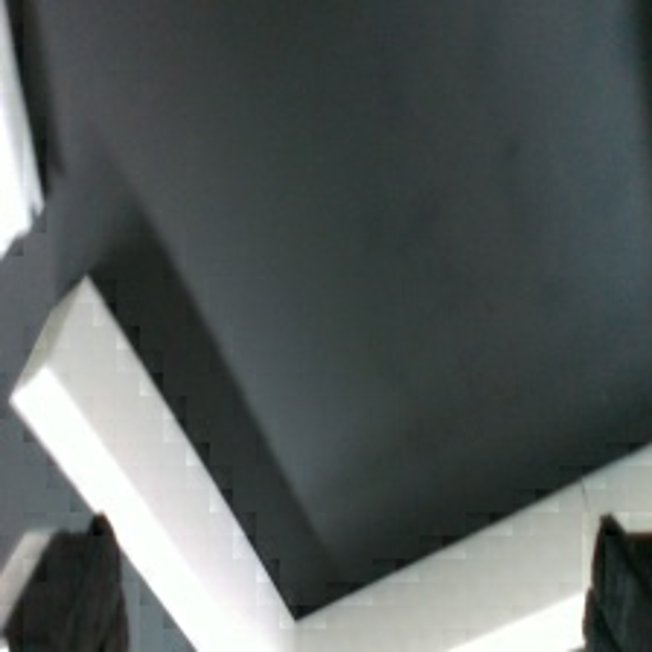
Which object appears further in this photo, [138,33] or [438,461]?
[438,461]

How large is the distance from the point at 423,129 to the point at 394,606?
5.48 inches

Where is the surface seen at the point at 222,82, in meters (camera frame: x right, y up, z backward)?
(-0.035, 0.044, -0.151)

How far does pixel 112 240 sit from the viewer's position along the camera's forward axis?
0.571 feet

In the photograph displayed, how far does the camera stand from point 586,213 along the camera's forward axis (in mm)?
161

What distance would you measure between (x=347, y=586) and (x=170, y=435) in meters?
0.103

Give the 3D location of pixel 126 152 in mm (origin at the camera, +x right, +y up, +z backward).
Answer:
(-71, 33, -161)

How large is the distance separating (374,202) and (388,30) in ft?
0.112

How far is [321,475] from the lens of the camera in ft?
0.705

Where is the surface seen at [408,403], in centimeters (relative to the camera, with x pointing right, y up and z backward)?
(3.4, -2.0, -19.6)

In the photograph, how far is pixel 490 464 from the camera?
0.207 meters

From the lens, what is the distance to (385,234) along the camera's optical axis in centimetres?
16.8

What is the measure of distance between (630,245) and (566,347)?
1.21 inches

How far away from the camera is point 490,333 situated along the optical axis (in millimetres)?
181

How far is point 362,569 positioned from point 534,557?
0.082 m

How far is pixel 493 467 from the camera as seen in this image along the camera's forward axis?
0.679 ft

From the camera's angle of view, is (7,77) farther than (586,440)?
No

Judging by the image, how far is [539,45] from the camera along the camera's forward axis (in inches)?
5.60

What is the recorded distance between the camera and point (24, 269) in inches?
7.11

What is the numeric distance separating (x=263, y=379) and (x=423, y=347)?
6.7 centimetres

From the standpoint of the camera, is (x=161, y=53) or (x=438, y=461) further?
(x=438, y=461)
